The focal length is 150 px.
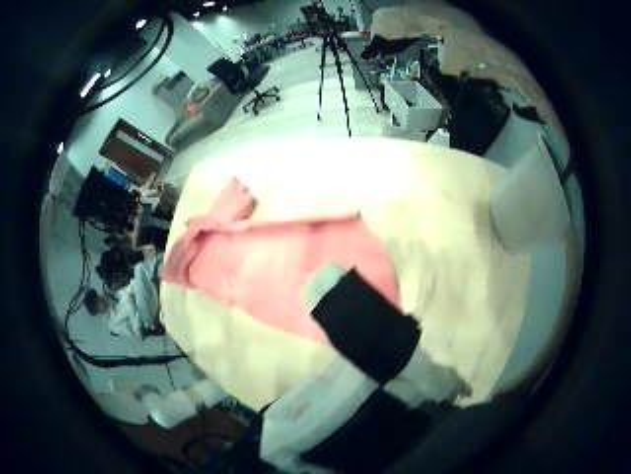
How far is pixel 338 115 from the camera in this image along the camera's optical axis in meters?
1.308

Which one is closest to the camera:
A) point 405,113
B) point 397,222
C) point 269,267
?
point 397,222

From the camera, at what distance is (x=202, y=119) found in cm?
184.4

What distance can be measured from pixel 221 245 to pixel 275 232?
0.474 ft

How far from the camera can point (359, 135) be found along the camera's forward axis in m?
1.165

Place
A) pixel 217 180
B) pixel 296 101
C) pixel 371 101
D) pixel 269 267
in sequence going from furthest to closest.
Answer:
pixel 296 101
pixel 371 101
pixel 217 180
pixel 269 267

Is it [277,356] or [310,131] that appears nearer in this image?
[277,356]

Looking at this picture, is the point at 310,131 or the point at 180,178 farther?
the point at 180,178

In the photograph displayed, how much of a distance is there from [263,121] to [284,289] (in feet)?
7.440

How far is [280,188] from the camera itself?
13.47 inches

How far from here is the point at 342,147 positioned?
31.6 cm

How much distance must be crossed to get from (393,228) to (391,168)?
127 mm

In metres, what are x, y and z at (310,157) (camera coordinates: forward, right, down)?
(0.337, -0.001, -0.184)

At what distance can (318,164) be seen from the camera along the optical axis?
1.065 feet

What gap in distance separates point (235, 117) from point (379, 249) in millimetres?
3146

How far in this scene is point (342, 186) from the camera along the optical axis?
0.294 m

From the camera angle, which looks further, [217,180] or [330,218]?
[217,180]

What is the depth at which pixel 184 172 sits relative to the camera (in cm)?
221.6

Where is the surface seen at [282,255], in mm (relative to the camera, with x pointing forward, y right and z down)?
(293, -56, 45)

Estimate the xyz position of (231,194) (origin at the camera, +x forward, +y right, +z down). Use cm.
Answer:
(38.0, -22.2, -10.8)

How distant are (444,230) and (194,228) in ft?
1.937

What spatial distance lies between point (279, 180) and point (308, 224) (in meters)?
0.147

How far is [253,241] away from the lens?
1.039ft
